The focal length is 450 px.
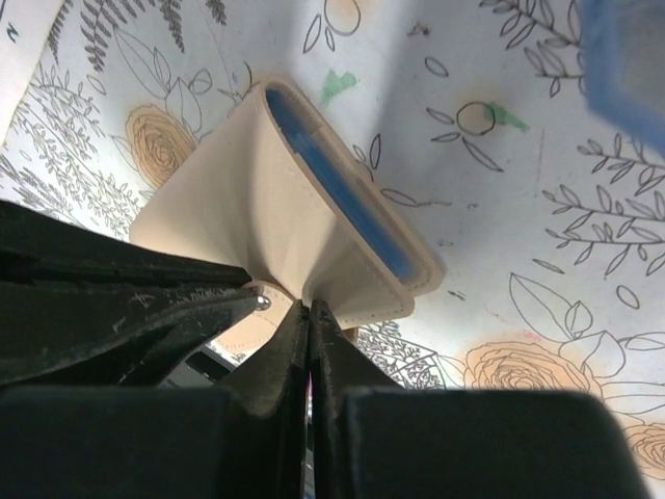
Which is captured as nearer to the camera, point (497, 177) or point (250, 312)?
point (497, 177)

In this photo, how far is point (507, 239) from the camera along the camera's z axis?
0.118 m

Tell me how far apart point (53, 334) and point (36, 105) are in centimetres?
15.6

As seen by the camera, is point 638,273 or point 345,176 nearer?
point 638,273

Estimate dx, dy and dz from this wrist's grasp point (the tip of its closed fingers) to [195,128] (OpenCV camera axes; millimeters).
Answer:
(-38, -61, 0)

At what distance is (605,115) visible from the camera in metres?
0.091

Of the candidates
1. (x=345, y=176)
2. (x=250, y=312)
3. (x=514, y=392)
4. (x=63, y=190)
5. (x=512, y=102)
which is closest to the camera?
(x=514, y=392)

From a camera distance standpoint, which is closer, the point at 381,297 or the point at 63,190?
the point at 381,297

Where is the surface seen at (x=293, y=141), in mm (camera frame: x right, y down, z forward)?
(-11, -30, 124)

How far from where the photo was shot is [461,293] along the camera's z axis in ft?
0.444

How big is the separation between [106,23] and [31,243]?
90mm

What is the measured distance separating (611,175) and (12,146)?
9.96 inches

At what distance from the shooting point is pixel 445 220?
0.404 ft

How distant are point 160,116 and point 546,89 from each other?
12.0 cm

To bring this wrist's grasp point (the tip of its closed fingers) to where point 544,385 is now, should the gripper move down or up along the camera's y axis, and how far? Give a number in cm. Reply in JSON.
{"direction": "down", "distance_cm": 2.2}

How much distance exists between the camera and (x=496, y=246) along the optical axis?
12.1cm

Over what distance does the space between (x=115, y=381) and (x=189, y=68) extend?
0.306ft

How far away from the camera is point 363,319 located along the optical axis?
143 millimetres

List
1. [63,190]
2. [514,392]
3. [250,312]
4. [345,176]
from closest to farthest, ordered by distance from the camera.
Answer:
[514,392] → [345,176] → [250,312] → [63,190]

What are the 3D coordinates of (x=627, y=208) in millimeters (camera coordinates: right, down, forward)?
(64, -9, 99)

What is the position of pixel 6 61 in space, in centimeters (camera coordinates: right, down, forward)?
(-13.3, -7.6, 17.6)

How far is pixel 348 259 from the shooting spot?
0.127 metres

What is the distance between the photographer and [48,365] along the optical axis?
2.86 inches

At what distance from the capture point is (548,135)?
0.323 ft

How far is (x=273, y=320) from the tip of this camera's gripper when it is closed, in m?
0.017

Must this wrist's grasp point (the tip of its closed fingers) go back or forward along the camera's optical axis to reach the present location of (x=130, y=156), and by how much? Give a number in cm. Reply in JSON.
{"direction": "forward", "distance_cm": 2.7}

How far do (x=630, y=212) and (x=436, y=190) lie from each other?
43 millimetres
